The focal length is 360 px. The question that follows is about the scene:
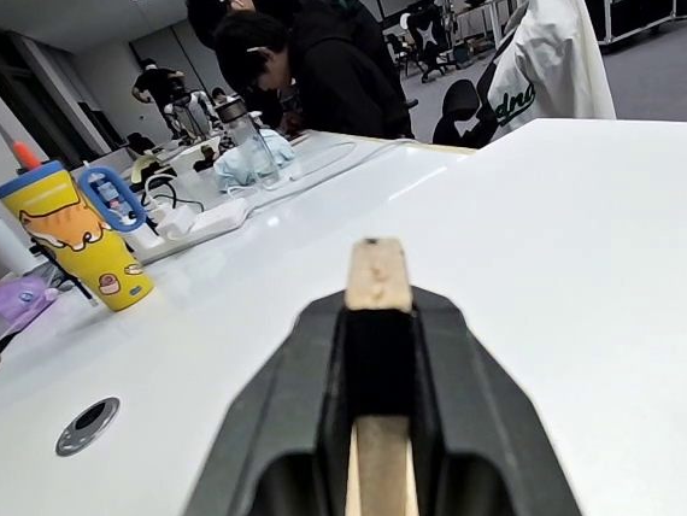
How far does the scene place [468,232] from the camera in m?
0.357

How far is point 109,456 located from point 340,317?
311mm

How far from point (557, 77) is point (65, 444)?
1235 mm

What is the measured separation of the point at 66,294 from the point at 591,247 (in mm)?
896

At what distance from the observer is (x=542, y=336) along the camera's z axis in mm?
218

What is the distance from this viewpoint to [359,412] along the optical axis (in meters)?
0.078

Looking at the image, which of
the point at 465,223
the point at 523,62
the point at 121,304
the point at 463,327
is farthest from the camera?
the point at 523,62

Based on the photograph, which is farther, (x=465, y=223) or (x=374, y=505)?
(x=465, y=223)

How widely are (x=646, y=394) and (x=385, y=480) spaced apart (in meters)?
0.160

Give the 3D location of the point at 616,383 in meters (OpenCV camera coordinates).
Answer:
(0.139, 0.064, 0.175)

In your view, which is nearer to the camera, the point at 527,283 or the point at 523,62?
the point at 527,283

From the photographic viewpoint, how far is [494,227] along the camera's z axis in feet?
1.131

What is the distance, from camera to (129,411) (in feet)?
1.073

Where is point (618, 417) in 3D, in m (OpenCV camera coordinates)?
(0.131, 0.076, 0.161)

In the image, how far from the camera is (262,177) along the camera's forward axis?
2.887 feet

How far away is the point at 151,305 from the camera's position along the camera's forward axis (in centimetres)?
52.8

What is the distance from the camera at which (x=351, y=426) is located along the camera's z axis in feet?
0.255

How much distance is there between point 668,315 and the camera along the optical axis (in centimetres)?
19.6

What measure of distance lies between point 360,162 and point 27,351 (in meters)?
0.638

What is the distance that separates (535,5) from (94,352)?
1241 millimetres

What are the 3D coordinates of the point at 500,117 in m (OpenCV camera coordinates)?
(0.467, -0.414, 1.100)

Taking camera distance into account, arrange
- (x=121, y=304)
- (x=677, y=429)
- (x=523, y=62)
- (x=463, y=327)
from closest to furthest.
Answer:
(x=463, y=327) < (x=677, y=429) < (x=121, y=304) < (x=523, y=62)

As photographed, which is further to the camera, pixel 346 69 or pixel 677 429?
pixel 346 69
